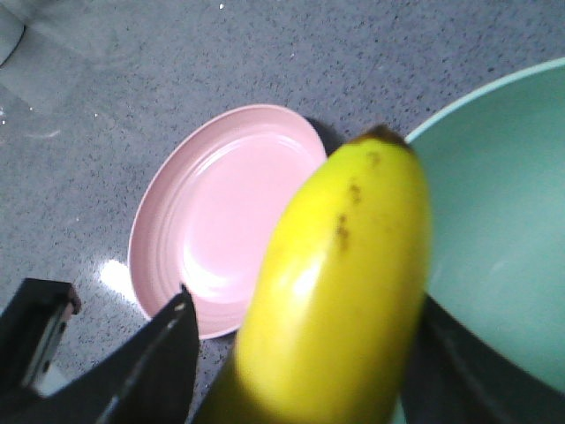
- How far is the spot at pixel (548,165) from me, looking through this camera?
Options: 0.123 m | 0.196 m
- 0.196 m
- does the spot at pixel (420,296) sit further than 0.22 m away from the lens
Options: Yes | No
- No
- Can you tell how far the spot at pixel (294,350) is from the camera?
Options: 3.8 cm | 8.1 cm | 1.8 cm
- 8.1 cm
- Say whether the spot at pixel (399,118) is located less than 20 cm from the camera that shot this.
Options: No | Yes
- No
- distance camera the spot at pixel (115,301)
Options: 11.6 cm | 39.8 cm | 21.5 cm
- 39.8 cm
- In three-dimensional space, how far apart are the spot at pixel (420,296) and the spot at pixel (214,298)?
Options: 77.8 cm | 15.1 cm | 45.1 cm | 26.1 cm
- 26.1 cm
